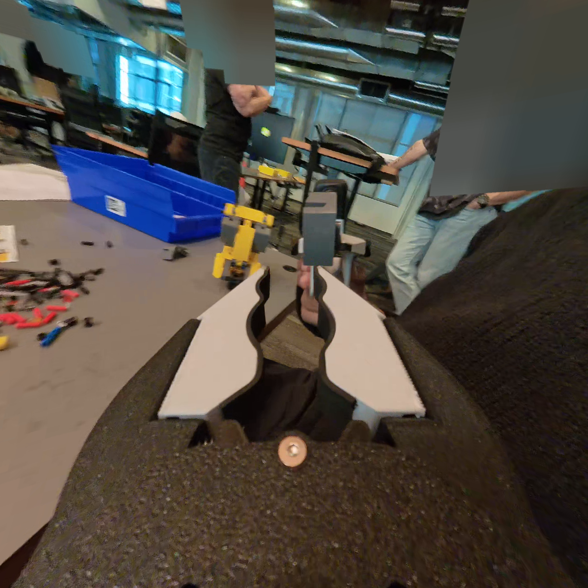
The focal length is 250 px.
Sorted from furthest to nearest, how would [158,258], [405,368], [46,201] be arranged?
[46,201]
[158,258]
[405,368]

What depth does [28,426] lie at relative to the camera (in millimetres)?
162

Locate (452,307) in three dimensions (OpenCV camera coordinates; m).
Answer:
(0.154, 0.014, 0.239)

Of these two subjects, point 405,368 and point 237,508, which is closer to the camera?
point 237,508

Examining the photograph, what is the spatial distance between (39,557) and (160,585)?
0.084 ft

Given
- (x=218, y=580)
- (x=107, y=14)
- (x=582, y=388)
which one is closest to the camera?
(x=218, y=580)

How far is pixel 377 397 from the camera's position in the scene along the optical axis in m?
0.07

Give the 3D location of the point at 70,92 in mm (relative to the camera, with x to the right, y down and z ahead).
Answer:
(-2589, -2330, 2855)

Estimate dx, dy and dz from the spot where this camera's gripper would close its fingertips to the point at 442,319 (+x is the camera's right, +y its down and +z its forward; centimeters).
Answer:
(13.2, 3.7, 6.6)

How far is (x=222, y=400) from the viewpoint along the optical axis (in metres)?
0.07

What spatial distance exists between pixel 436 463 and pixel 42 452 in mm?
220

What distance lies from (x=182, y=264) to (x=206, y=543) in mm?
430

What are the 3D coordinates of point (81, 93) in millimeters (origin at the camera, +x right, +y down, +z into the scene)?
(-2474, -2325, 2866)

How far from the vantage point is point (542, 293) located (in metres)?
0.15

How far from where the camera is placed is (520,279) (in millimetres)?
176

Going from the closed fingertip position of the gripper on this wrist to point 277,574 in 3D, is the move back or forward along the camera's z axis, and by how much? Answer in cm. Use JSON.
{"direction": "back", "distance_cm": 11.5}

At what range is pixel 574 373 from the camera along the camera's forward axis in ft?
0.41

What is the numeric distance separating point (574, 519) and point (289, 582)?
0.14 meters

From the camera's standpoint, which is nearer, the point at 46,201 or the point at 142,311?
the point at 142,311

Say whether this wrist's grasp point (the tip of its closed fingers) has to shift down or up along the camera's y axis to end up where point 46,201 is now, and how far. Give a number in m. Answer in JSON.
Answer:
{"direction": "up", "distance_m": 0.168}

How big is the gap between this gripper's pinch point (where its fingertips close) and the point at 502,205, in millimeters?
1689

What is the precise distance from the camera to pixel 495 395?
0.13 m

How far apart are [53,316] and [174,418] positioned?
27.5cm

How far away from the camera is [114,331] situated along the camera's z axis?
0.25m

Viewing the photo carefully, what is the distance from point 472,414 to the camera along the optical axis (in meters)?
0.06

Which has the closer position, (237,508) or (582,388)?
(237,508)

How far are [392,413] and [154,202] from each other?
1.676 ft
